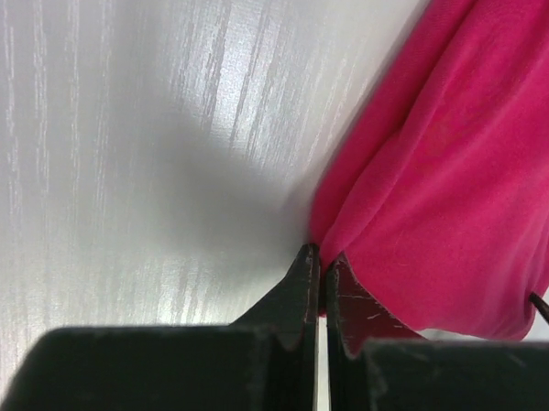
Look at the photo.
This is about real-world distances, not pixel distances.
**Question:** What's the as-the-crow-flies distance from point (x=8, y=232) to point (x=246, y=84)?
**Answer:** 2.6 in

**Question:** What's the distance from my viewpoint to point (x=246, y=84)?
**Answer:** 4.2 in

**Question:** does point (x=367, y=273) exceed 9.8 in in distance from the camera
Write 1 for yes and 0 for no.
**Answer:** 0

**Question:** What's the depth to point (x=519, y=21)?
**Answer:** 4.9 in

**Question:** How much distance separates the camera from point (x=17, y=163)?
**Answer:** 3.7 in

